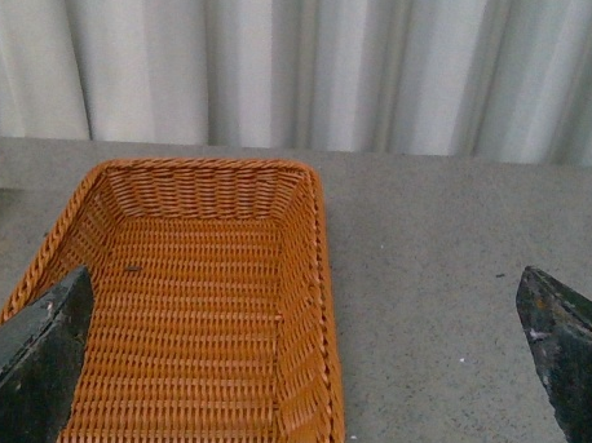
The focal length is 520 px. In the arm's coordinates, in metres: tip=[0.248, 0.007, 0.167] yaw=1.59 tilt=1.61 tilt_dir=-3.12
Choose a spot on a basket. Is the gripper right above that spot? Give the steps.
Basket: at (210, 367)
Spot straight below the gripper: below the picture
Error right in the picture ≈ -0.048 m
Error up in the picture ≈ 0.198 m
Picture right, in the arm's axes = (cos(yaw), sin(yaw)) = (cos(1.59), sin(1.59)) = (-0.019, 1.000)
Picture up, in the arm's axes = (-sin(yaw), cos(yaw)) = (-1.000, -0.019)
Move = error right × picture right + error up × picture up = -0.048 × (-0.019, 1.000) + 0.198 × (-1.000, -0.019) = (-0.197, -0.052) m
Goal = tip + move = (0.248, 0.007) + (-0.197, -0.052) = (0.051, -0.045) m
Length of the move = √((-0.197)² + (-0.052)²) = 0.204 m
Lined up (within 0.02 m)? 0.204 ≥ 0.02, so no
